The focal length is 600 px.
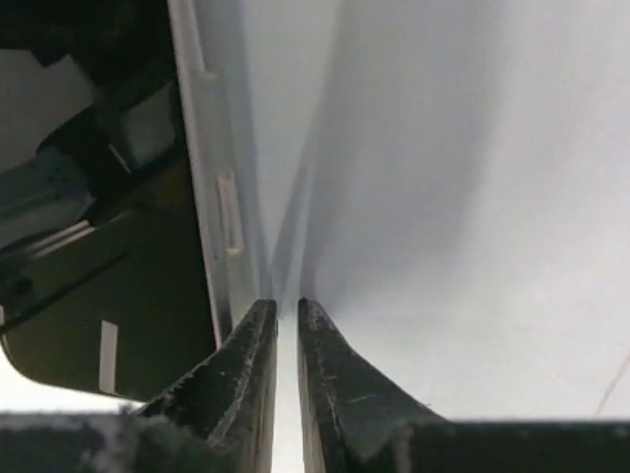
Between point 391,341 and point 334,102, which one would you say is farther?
point 391,341

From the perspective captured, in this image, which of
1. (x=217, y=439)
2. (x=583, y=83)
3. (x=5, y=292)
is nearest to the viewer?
(x=217, y=439)

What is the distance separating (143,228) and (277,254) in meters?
0.035

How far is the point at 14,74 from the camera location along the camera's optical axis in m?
0.140

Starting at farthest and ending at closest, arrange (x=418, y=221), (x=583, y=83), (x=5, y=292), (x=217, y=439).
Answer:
(x=5, y=292) → (x=418, y=221) → (x=583, y=83) → (x=217, y=439)

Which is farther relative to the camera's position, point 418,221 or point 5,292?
point 5,292

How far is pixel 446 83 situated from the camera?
126 mm

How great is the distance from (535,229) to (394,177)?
3.3 centimetres

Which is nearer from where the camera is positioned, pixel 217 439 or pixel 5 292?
pixel 217 439

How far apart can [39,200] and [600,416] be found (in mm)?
153

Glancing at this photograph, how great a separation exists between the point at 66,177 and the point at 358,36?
80 mm

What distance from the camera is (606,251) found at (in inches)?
5.21

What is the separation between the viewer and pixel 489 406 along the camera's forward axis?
0.516 feet

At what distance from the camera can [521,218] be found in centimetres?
13.4

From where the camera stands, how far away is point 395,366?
15.9 centimetres

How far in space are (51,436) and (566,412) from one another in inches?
5.67

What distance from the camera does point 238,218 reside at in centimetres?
15.1

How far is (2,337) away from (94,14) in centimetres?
10.8

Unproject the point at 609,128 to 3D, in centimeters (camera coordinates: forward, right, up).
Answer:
(12.2, 5.7, 2.1)

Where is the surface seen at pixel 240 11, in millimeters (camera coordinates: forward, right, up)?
(130, -16, 48)

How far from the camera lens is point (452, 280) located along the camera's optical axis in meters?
0.144

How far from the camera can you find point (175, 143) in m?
0.142

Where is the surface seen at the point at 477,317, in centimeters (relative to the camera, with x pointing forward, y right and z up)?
(14.7, 3.8, -1.9)
